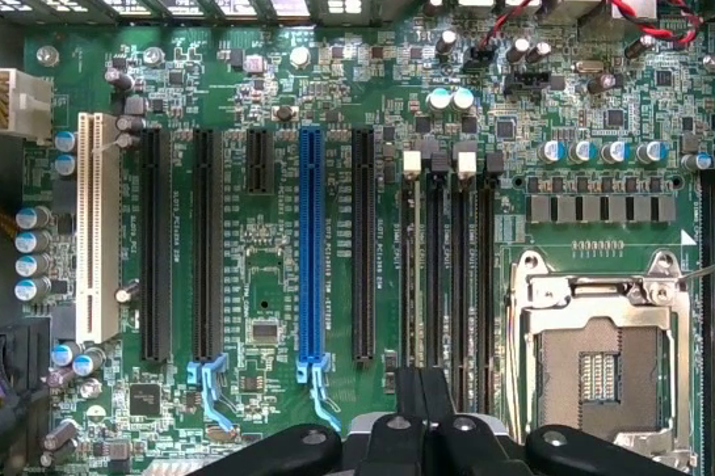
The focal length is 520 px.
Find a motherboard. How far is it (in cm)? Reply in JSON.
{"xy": [287, 215], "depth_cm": 20.8}
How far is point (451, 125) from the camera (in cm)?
21.0
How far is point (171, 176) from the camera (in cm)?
20.6
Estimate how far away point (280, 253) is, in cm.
20.7
